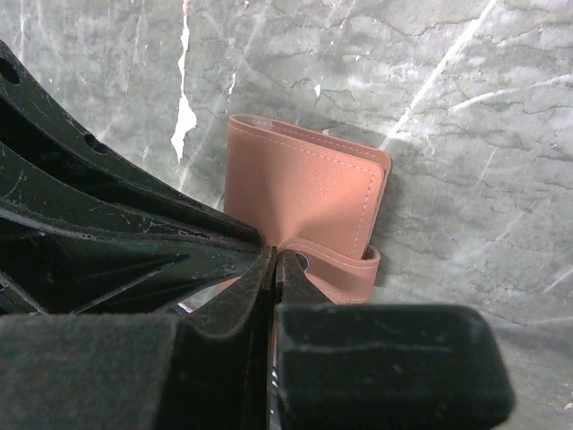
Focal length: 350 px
What's the distance to the point at (x=270, y=61) from the camera position?
(a) 11.1 cm
(b) 15.7 cm
(c) 7.8 cm
(d) 5.5 cm
b
Depth of the card holder @ (x=304, y=188) from the viewer?
(a) 7.0 cm
(b) 29.7 cm
(c) 14.4 cm
c
I'd like the distance from the camera to the point at (x=401, y=54).
(a) 22.7 cm
(b) 7.0 cm
(c) 40.9 cm
(d) 12.6 cm
d
What's the camera depth reading for the point at (x=282, y=111)?
(a) 16.1 cm
(b) 10.7 cm
a
what is distance of the point at (x=392, y=38) to the camera
(a) 12.6 cm
(b) 19.5 cm
a
Looking at this photo, is the point at (x=183, y=171) or the point at (x=518, y=108) farther from where the picture was taken?
(a) the point at (x=183, y=171)
(b) the point at (x=518, y=108)
a
Any idea how far the card holder @ (x=304, y=188) is from the point at (x=392, y=38)?
(a) 6.4 cm
(b) 29.9 cm
(c) 13.9 cm
a
how far apart the point at (x=401, y=54) and the point at (x=183, y=171)
(a) 13.9 cm
(b) 9.0 cm
a
